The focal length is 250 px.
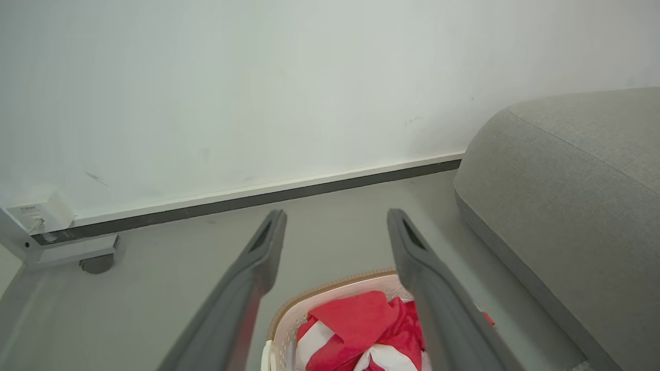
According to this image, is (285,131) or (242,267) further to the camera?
(285,131)

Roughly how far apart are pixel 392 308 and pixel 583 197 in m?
0.343

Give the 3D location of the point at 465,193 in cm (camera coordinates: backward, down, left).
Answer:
(-61.1, -0.9, -33.2)

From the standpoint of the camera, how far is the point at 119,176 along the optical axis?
0.611 metres

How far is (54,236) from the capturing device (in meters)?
0.614

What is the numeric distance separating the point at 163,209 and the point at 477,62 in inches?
37.63

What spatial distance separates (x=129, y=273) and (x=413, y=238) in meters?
0.745

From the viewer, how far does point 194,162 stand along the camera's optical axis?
642 millimetres

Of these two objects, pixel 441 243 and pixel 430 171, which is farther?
pixel 430 171

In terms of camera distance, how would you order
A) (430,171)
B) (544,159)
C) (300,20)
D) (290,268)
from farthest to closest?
(430,171) > (290,268) > (300,20) > (544,159)

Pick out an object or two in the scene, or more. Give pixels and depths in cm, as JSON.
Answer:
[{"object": "basket", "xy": [330, 287], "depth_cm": 40.7}, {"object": "clothing", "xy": [355, 320], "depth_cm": 35.7}]

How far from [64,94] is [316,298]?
25.14 inches

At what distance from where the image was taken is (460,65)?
0.669 meters

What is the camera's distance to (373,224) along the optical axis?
718 mm

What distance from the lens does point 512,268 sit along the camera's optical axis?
537mm

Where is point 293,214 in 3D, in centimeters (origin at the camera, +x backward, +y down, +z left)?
(-75.1, 5.1, 10.9)

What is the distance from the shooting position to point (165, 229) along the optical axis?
2.309ft

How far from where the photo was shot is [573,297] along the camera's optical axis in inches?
15.89
